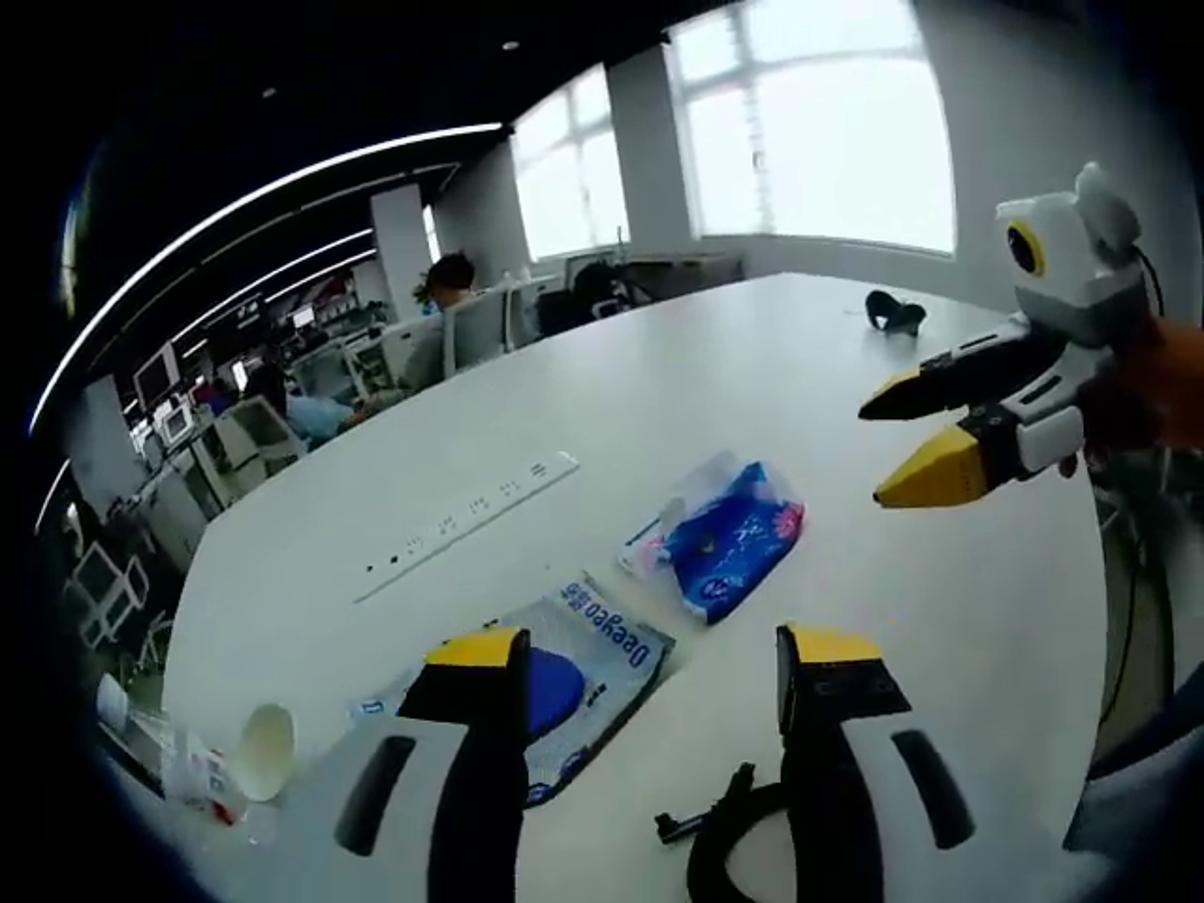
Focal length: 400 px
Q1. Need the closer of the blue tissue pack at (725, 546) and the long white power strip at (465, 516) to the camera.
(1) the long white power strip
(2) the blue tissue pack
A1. 2

